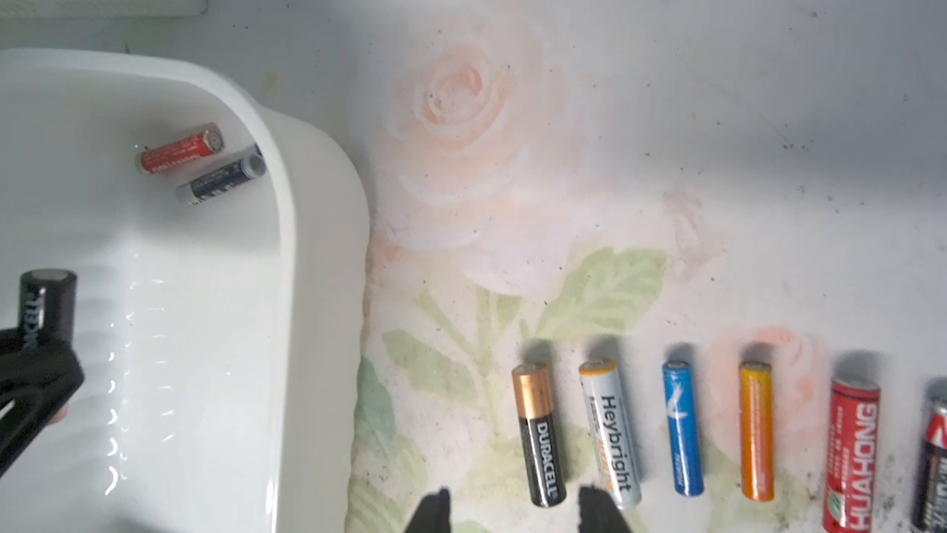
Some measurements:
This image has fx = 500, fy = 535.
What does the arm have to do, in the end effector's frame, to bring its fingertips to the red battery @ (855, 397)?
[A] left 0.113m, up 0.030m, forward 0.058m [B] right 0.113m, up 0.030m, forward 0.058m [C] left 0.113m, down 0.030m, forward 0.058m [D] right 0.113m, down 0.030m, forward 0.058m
D
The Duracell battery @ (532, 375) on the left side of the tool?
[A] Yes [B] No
B
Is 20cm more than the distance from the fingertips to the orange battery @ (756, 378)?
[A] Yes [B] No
A
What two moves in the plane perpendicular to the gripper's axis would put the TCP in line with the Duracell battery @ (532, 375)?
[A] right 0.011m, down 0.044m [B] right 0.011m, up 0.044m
A
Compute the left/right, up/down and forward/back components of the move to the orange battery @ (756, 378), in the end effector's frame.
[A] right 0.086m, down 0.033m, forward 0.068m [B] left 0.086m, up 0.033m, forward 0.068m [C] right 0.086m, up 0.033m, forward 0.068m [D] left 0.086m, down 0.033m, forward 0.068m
A
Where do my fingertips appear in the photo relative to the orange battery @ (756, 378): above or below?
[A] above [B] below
B
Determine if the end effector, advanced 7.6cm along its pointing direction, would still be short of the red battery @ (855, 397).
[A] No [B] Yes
A
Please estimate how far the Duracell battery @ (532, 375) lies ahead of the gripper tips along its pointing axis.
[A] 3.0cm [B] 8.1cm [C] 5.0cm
B
